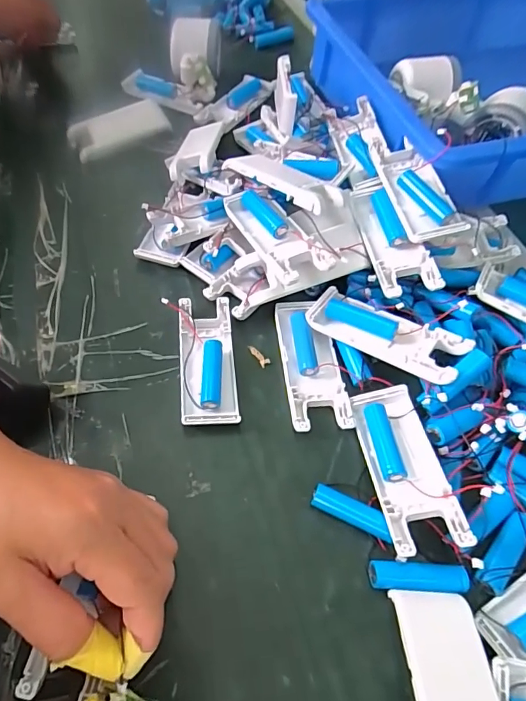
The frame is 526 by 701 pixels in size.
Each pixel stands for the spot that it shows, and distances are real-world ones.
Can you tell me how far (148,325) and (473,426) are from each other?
0.233 m

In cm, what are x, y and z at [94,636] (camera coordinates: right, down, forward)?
(-7.4, 12.4, 18.8)

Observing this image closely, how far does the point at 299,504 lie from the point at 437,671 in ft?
0.337

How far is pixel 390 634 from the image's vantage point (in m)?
0.256

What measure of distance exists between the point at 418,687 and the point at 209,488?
143 millimetres

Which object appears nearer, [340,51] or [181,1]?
[340,51]

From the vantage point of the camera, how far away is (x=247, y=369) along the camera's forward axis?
0.338 m

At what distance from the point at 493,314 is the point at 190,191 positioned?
272 mm

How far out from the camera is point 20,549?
17.9 cm

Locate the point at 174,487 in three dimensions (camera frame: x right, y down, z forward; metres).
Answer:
(-0.059, 0.088, 0.284)

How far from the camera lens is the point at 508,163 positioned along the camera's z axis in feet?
1.253

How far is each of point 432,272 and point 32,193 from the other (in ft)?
1.193

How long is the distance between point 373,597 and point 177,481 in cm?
13.0

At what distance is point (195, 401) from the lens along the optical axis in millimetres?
314

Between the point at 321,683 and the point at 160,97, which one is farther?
the point at 160,97

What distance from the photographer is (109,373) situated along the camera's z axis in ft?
1.048

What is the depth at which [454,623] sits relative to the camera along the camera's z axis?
0.841 feet

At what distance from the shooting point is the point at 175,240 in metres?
0.359

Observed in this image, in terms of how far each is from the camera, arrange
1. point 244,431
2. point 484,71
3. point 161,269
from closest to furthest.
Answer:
point 244,431, point 161,269, point 484,71

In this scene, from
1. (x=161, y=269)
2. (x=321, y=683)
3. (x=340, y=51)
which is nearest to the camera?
(x=321, y=683)

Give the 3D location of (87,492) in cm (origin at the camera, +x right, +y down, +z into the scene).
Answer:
(-8.1, 6.5, 19.7)

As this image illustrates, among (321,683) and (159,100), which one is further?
(159,100)

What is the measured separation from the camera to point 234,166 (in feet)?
1.230
